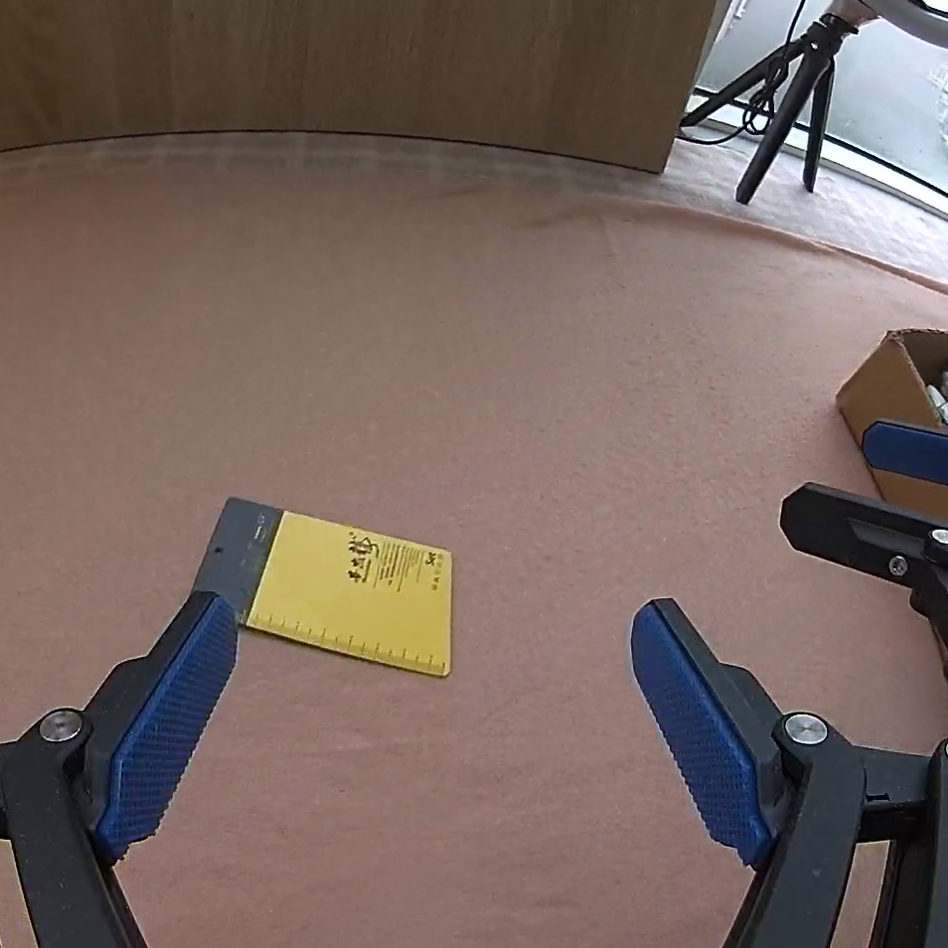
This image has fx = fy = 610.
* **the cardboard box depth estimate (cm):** 29.4
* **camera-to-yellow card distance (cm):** 22.9
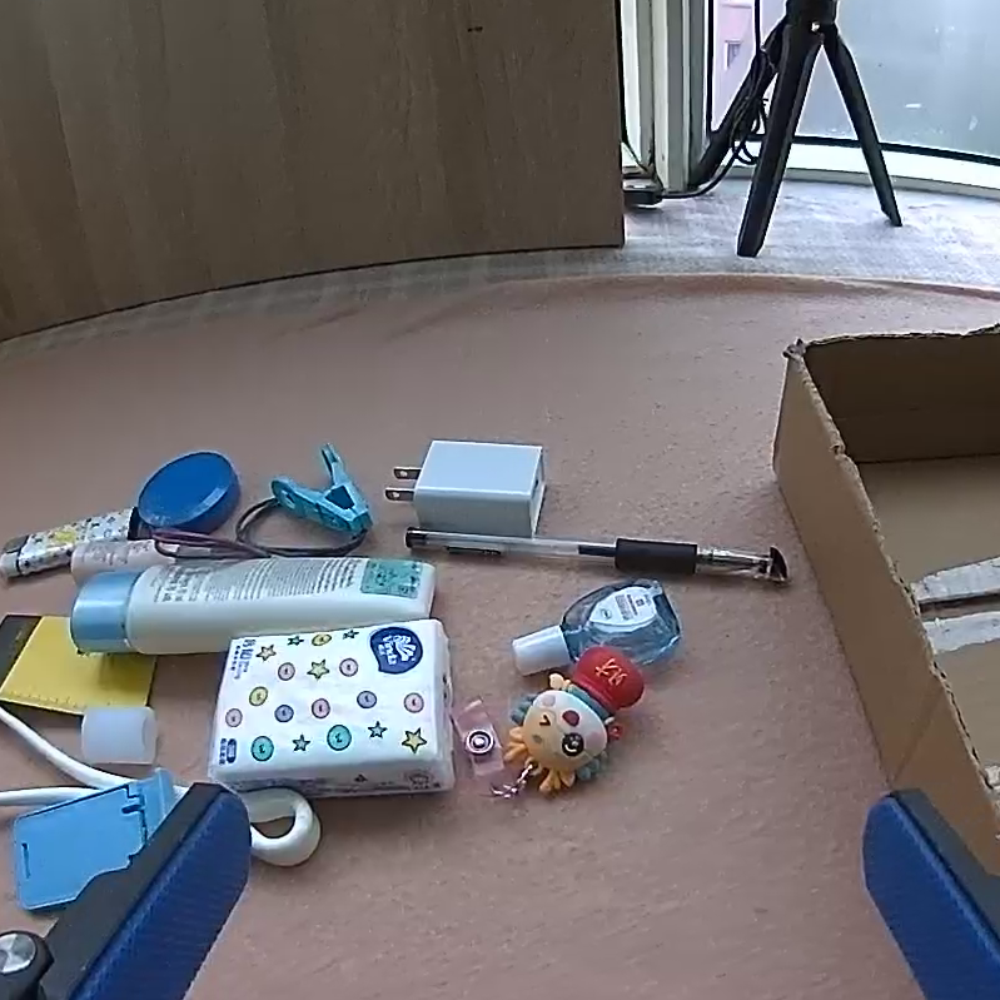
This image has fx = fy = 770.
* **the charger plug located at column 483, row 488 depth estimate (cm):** 29.7
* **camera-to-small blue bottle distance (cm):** 26.0
